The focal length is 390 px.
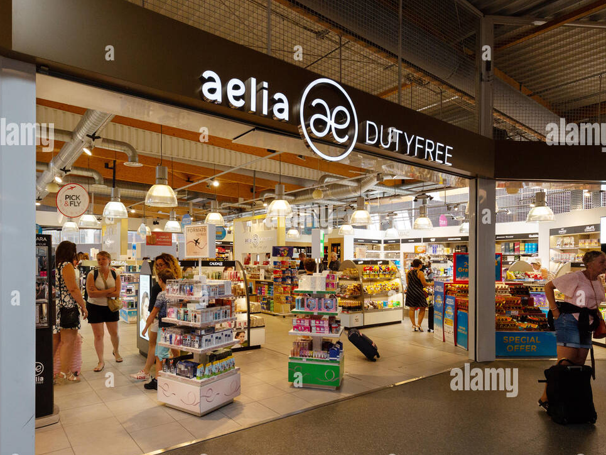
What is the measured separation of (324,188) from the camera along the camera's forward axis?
11744 millimetres

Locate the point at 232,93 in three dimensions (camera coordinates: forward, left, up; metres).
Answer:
(3.59, 0.64, 1.19)

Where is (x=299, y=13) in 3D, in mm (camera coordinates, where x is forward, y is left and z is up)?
(4729, 46, 2485)

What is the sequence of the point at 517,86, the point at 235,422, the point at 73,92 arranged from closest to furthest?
1. the point at 73,92
2. the point at 235,422
3. the point at 517,86

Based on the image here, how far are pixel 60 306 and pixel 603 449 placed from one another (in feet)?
20.0

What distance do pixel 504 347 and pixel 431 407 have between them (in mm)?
3143

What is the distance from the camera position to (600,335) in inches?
178

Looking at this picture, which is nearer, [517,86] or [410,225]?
[517,86]

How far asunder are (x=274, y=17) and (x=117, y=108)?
9.07 ft

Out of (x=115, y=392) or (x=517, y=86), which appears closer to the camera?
(x=115, y=392)

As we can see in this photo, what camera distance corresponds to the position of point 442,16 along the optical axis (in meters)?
5.98

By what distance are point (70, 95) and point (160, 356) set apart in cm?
323

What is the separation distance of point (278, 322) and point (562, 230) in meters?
9.39

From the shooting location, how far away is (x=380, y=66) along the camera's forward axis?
21.0ft

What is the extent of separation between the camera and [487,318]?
21.7 feet

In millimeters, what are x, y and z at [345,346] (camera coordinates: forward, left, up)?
(7688, -831, -2368)

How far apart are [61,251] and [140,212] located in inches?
527

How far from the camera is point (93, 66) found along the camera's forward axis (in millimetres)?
2842

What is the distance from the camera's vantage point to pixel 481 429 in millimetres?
3894

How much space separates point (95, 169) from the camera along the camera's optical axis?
1060cm

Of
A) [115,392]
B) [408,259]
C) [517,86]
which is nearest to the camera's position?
[115,392]

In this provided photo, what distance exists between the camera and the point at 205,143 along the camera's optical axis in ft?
29.0

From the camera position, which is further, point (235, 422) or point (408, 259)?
point (408, 259)
